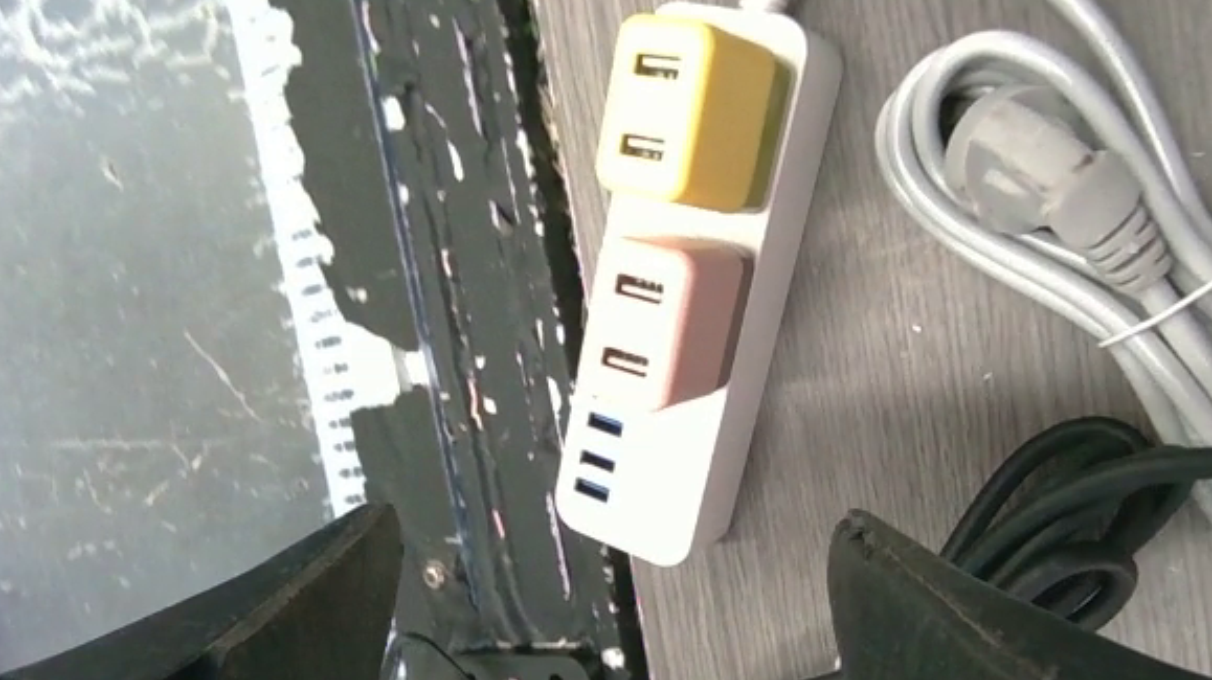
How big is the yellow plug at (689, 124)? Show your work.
Physical span ~ 3.8 cm
Edges: (677, 202), (706, 24)
Apparent span = sqrt((706 - 677)**2 + (202 - 24)**2) = 180 px
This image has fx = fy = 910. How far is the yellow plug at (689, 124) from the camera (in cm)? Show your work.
Distance = focal length * physical span / apparent span = 910 * 3.8 / 180 = 19.2 cm
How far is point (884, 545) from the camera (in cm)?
12.3
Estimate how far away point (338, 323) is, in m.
0.361
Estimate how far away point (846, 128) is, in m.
0.259
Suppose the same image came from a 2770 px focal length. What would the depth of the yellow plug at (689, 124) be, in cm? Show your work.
Distance = focal length * physical span / apparent span = 2770 * 3.8 / 180 = 58.5 cm
